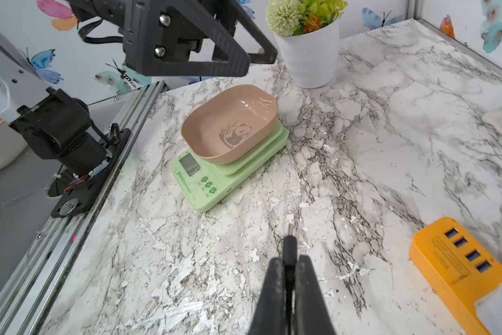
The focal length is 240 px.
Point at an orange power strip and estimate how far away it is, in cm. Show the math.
Position in the image: (463, 273)
Endpoints: (444, 303), (498, 261)
Size in pixels = sqrt((498 - 444)^2 + (303 - 261)^2) = 68 px
Real size ≈ 5.7 cm
Distance from the camera = focal length * real size / size in pixels = 240 * 5.7 / 68 = 20.1 cm
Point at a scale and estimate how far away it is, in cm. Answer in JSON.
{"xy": [205, 180], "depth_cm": 35.8}
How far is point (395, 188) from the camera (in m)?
0.299
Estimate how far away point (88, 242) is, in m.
0.359
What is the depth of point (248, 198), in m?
0.343
